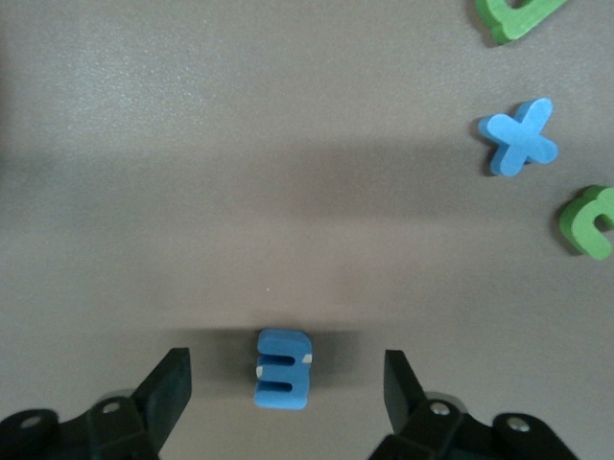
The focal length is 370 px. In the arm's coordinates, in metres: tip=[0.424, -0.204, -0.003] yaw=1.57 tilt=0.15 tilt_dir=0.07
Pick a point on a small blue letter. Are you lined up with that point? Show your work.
Small blue letter: at (284, 368)
Where the gripper would land: (286, 374)
Gap right in the picture: about -0.001 m
Gap up in the picture: about 0.003 m
Picture right, in the arm's axes = (cos(yaw), sin(yaw)) = (cos(1.57), sin(1.57)) = (0.001, 1.000)
Picture up, in the arm's axes = (-sin(yaw), cos(yaw)) = (-1.000, 0.001)
Move = gap right * picture right + gap up * picture up = -0.001 * (0.001, 1.000) + 0.003 * (-1.000, 0.001) = (-0.003, -0.001) m
Target = tip + move = (0.424, -0.204) + (-0.003, -0.001) = (0.421, -0.205) m
Distance to move = sqrt((-0.003)^2 + (-0.001)^2) = 0.003 m
Lined up (within 0.02 m)? 0.003 < 0.02, so yes
